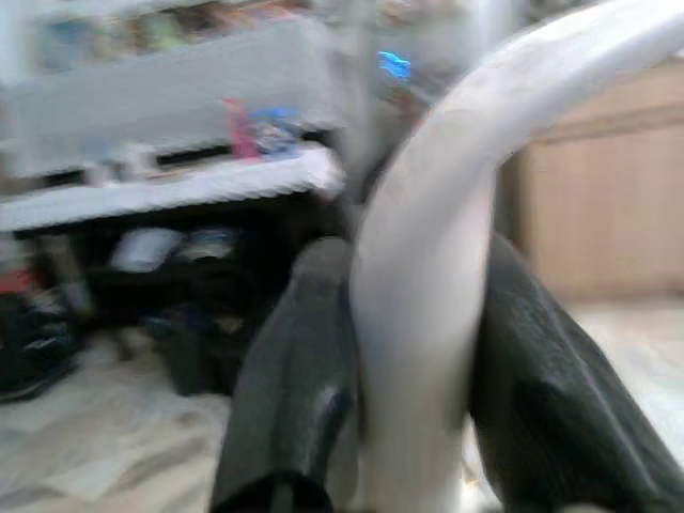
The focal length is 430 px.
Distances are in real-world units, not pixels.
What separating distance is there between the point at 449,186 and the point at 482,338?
0.024 m

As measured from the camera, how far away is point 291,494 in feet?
0.217

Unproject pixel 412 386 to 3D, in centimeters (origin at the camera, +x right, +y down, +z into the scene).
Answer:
(1.1, 2.1, 6.7)

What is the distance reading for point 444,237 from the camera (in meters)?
0.060

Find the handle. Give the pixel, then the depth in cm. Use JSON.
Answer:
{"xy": [429, 310], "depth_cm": 6.2}

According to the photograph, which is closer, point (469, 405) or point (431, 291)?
point (431, 291)

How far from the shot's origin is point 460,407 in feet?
0.249

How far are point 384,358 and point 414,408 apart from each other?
0.011 meters

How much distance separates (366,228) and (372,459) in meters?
0.042

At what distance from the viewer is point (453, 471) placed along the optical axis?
0.090 m

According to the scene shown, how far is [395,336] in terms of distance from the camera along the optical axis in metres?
0.064

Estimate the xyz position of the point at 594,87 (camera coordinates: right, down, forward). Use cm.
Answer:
(4.2, -2.7, 7.2)

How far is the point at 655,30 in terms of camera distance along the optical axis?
2.72 inches

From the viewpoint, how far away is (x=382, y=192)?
0.062m

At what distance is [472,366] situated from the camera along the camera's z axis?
69 mm
